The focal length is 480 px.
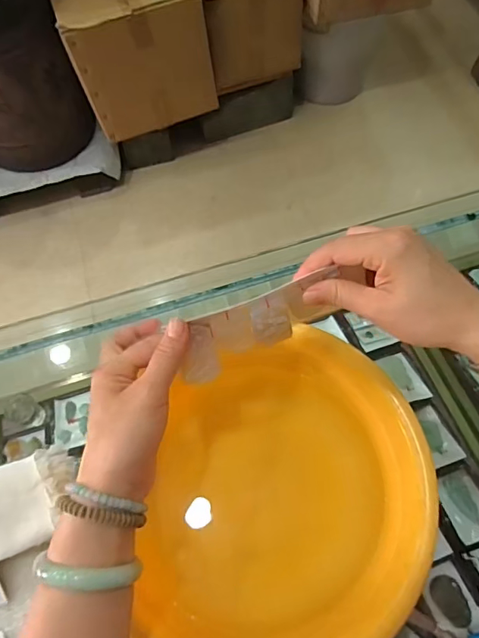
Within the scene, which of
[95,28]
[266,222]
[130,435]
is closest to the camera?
[130,435]

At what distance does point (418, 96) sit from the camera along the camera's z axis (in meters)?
1.88

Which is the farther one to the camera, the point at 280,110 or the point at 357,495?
the point at 280,110

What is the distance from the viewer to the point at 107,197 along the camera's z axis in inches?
68.25

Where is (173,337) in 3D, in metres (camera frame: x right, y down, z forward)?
(-0.046, 0.013, 0.343)

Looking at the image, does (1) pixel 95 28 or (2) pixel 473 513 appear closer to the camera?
(2) pixel 473 513

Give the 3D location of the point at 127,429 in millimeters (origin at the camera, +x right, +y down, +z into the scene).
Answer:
(-72, 72, 317)

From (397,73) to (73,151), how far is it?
1.31m

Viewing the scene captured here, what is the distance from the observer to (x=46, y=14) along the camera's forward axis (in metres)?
1.30

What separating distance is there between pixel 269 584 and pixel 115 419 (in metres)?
0.23

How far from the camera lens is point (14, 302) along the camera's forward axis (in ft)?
5.41

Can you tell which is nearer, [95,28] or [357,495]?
[357,495]

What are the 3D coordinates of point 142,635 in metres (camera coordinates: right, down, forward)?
(-0.069, 0.230, 0.357)

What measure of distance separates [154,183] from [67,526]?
1593mm

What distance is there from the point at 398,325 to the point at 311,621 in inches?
9.99

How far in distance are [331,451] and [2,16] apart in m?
1.38

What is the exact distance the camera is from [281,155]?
5.927 feet

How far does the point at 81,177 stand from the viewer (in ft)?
5.61

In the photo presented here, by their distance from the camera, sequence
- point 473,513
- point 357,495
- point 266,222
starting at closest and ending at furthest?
1. point 357,495
2. point 473,513
3. point 266,222

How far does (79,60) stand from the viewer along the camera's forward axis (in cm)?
132.1

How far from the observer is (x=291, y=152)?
1.81m

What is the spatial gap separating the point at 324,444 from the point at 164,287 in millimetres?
1176

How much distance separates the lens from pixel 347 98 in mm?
1915
